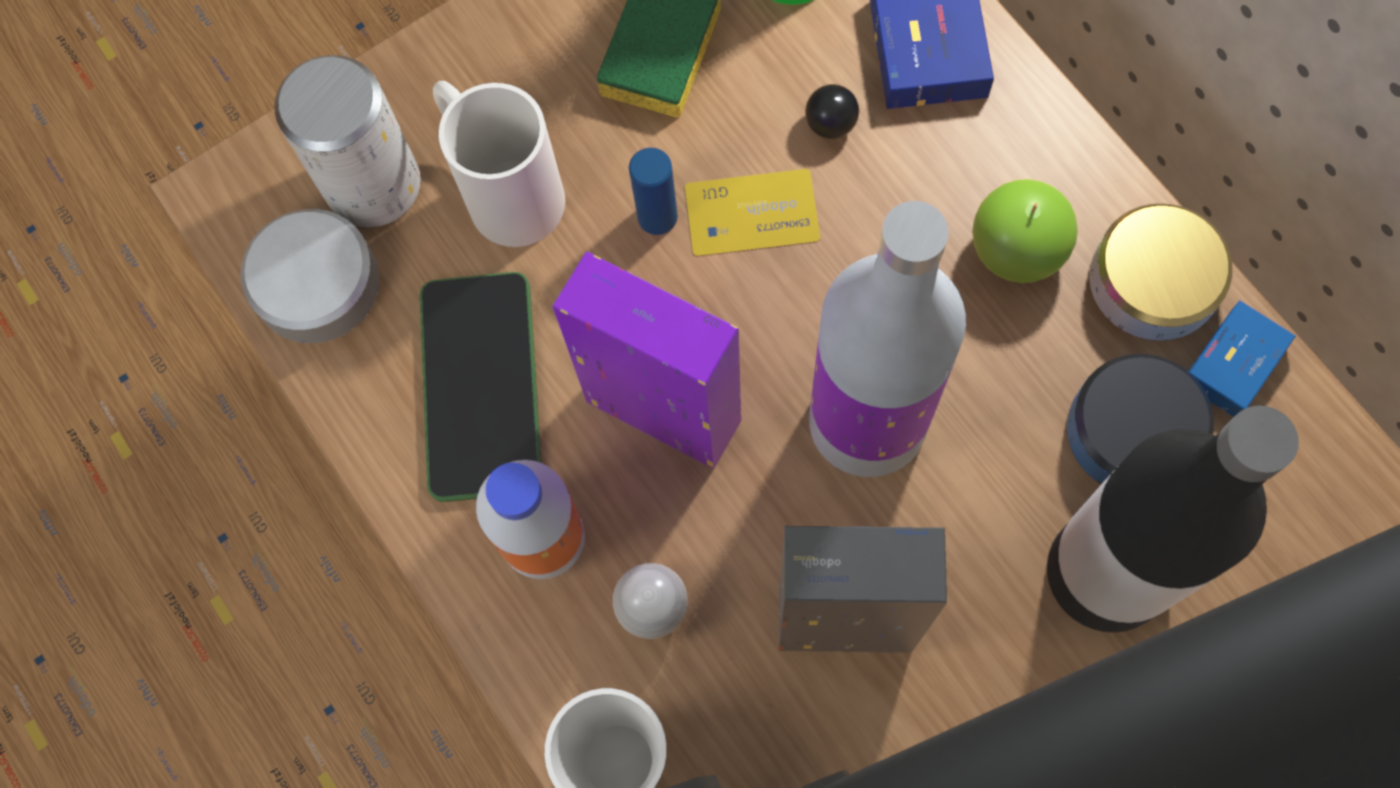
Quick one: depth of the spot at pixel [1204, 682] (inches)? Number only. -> 15.7
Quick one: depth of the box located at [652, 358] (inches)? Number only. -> 31.8
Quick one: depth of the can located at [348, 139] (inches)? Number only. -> 36.0
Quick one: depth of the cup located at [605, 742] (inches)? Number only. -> 36.0
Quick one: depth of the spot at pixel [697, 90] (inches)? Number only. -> 41.4
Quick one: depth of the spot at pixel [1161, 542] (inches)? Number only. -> 29.2
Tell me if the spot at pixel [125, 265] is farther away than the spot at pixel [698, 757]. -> yes
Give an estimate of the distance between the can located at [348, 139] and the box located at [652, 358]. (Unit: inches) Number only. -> 10.0
